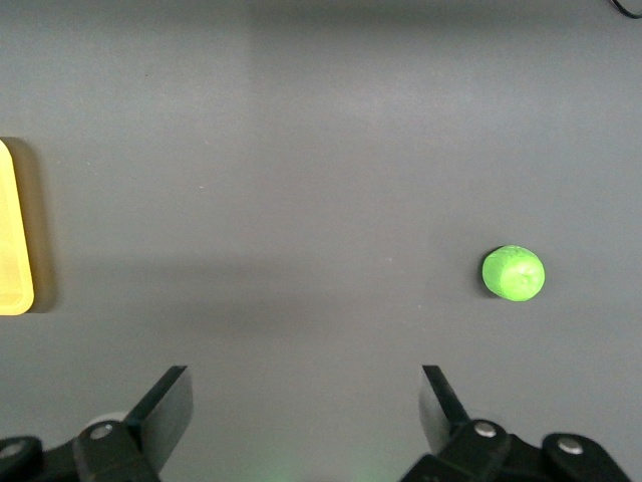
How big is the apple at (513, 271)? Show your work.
Physical size ~ 7.7 cm
Opposite edges: (513, 245), (513, 301)
Size in the image = 301 - 245 = 56 px
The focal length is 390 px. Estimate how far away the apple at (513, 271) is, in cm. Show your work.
Depth = focal length * physical size / size in the image = 390 * 7.7 / 56 = 53.6 cm
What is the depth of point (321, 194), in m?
0.555
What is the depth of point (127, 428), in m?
0.112
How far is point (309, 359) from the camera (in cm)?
61.3
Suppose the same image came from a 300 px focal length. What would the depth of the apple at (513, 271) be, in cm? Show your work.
Depth = focal length * physical size / size in the image = 300 * 7.7 / 56 = 41.2 cm
